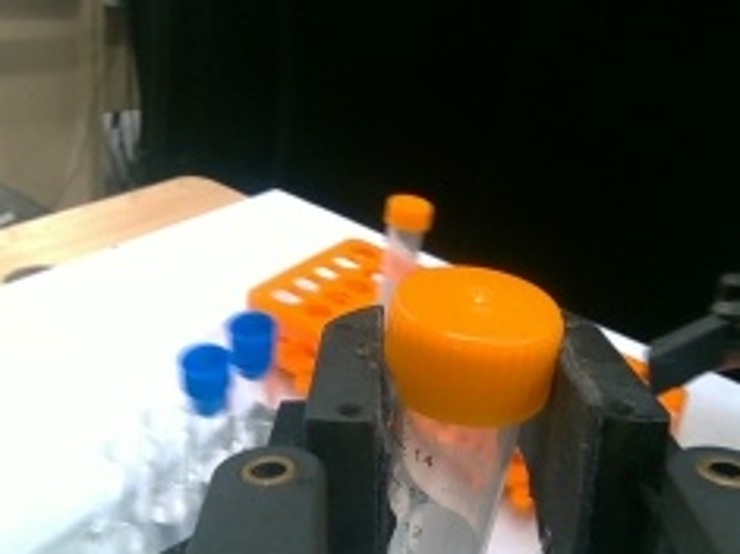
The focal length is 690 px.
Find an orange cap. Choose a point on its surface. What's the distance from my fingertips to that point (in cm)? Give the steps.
Where the fingertips would meet: pixel (444, 368), depth ~ 11.2 cm
Orange cap: pixel (473, 344), depth ~ 8.6 cm
Forward = object depth - fingertip depth = 8.6 - 11.2 = -2.6 cm
Right of the fingertips ~ 0.2 cm
Down from the fingertips ~ -0.3 cm
Distance = sqrt(forward**2 + right**2 + down**2) = sqrt((-2.6)**2 + 0.2**2 + (-0.3)**2) = 2.6 cm
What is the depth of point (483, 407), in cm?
8.9
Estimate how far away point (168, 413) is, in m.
0.37
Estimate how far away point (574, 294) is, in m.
1.19
